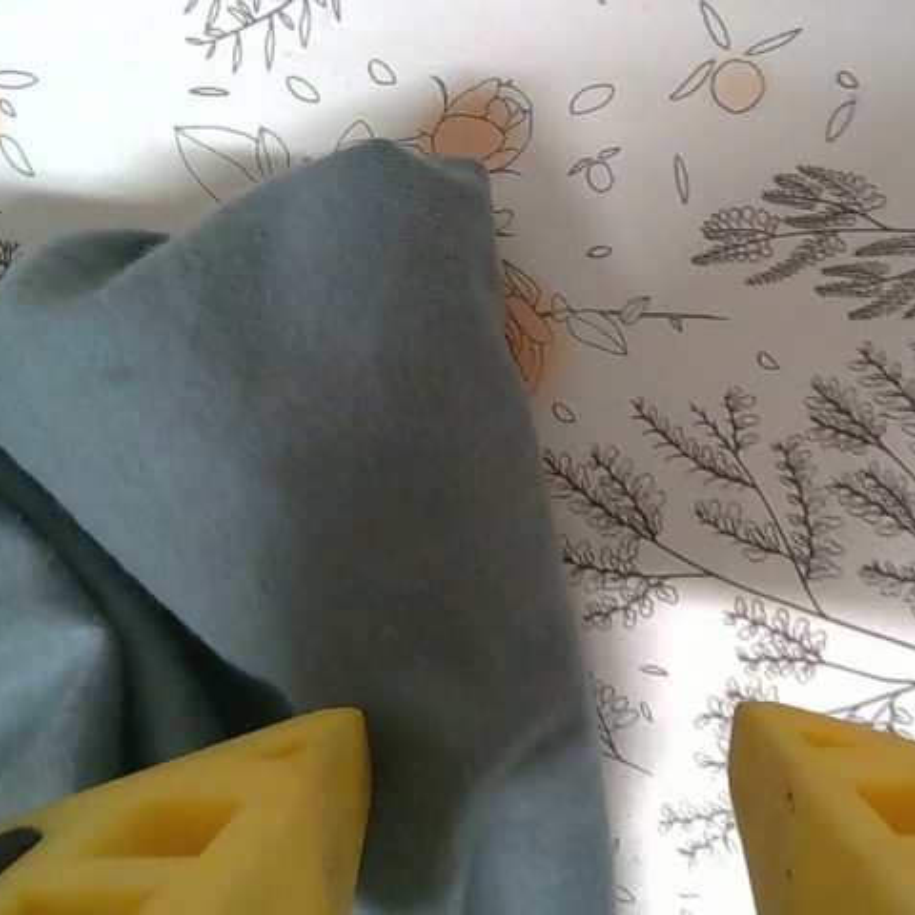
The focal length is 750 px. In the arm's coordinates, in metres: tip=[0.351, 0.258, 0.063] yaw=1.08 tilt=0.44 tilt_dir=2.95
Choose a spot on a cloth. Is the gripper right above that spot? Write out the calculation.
Cloth: at (237, 500)
Spot straight below the gripper: (569, 680)
Gap right in the picture ≈ -0.042 m
Gap up in the picture ≈ 0.031 m
Picture right, in the arm's axes = (cos(yaw), sin(yaw)) = (cos(1.08), sin(1.08)) = (0.471, 0.882)
Picture up, in the arm's axes = (-sin(yaw), cos(yaw)) = (-0.882, 0.471)
Move = gap right × picture right + gap up × picture up = -0.042 × (0.471, 0.882) + 0.031 × (-0.882, 0.471) = (-0.047, -0.022) m
Target = tip + move = (0.351, 0.258) + (-0.047, -0.022) = (0.304, 0.236) m
Length of the move = √((-0.047)² + (-0.022)²) = 0.052 m
Lined up (within 0.02 m)? 0.052 ≥ 0.02, so no
